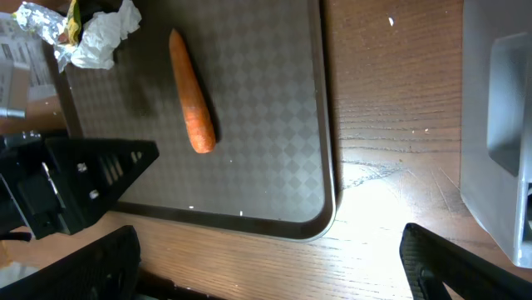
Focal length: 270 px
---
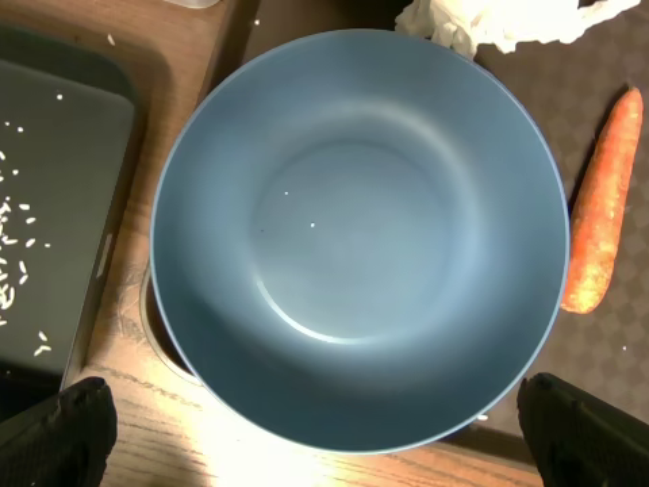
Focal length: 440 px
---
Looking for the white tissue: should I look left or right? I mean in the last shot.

Right

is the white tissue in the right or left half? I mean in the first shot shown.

Left

